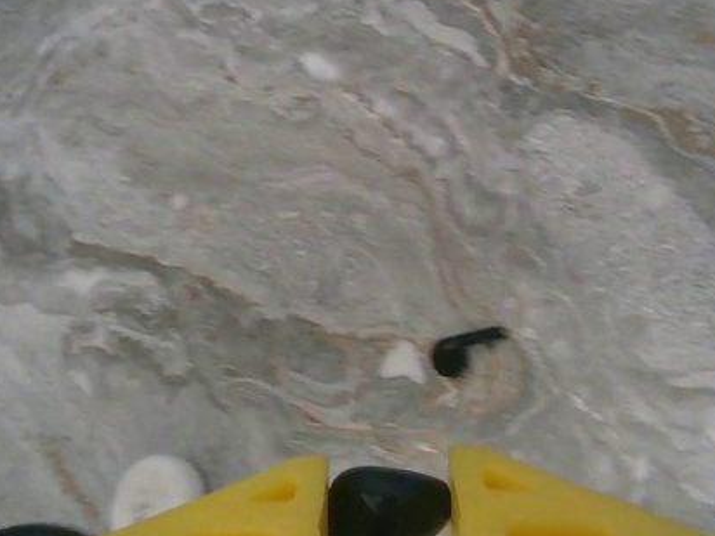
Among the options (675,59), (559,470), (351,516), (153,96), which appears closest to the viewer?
(351,516)

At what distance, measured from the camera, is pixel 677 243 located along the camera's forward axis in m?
0.259

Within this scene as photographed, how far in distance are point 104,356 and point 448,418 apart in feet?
0.694

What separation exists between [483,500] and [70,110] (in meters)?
0.484

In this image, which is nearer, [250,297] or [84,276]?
[250,297]

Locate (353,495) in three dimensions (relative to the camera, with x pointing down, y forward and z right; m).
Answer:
(0.030, 0.091, -0.001)

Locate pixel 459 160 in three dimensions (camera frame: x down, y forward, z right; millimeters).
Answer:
(-51, 317, 48)

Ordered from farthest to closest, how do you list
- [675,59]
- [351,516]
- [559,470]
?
[675,59] → [559,470] → [351,516]

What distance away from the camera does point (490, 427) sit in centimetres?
27.4

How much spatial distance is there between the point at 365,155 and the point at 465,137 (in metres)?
0.054

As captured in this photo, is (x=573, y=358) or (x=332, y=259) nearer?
(x=573, y=358)

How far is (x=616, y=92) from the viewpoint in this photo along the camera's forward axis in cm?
28.9

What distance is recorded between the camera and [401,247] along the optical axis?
31.9 cm

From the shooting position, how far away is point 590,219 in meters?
0.279

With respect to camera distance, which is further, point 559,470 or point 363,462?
point 363,462

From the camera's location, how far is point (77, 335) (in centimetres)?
40.9

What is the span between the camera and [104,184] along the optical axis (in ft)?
1.443

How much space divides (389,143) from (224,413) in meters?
0.157

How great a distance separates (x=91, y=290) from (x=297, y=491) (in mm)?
368

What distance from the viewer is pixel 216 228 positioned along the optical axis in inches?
14.96

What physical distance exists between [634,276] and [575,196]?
0.043 metres

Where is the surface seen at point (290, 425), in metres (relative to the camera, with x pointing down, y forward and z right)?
(0.073, 0.320, -0.031)

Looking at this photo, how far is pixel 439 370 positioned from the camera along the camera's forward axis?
288 millimetres
